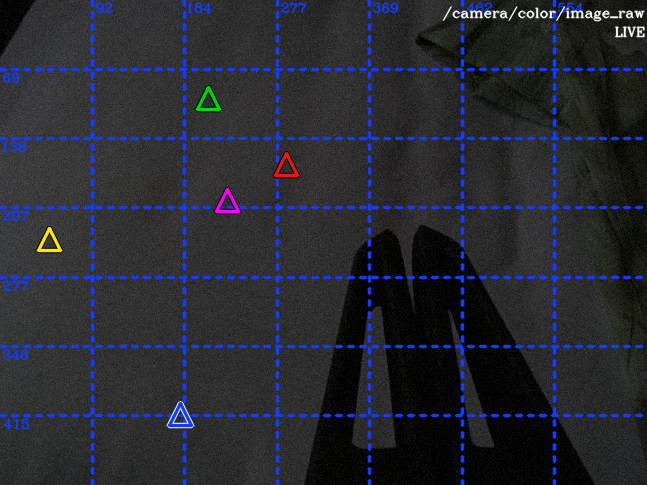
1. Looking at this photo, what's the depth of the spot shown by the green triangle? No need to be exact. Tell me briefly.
Approximately 40 cm.
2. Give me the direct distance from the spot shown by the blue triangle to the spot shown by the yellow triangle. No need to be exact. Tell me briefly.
Straight line: 11 cm.
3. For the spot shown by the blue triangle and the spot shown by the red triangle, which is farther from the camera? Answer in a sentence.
The spot shown by the red triangle is further away.
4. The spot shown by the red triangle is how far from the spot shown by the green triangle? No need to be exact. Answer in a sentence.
My estimate is 7 cm.
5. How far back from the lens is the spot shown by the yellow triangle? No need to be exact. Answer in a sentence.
It's 32 cm away.
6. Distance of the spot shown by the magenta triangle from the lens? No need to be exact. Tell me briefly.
About 35 cm from the camera.
